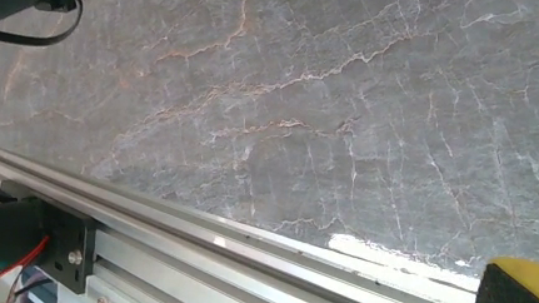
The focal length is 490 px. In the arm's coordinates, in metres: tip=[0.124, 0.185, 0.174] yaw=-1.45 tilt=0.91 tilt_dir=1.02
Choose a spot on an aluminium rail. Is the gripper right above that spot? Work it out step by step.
Aluminium rail: pixel (240, 262)
Where the gripper would land: (506, 193)
Gap right in the picture ≈ -0.160 m
Gap up in the picture ≈ -0.059 m
Picture right, in the arm's axes = (cos(yaw), sin(yaw)) = (cos(-1.45), sin(-1.45)) = (0.121, -0.993)
Picture up, in the arm's axes = (-sin(yaw), cos(yaw)) = (0.993, 0.121)
Move = gap right × picture right + gap up × picture up = -0.160 × (0.121, -0.993) + (-0.059) × (0.993, 0.121) = (-0.078, 0.152) m
New position = tip + move = (0.124, 0.185) + (-0.078, 0.152) = (0.046, 0.337) m
Length of the move = √((-0.078)² + 0.152²) = 0.171 m
Lined up (within 0.02 m)? 0.171 ≥ 0.02, so no
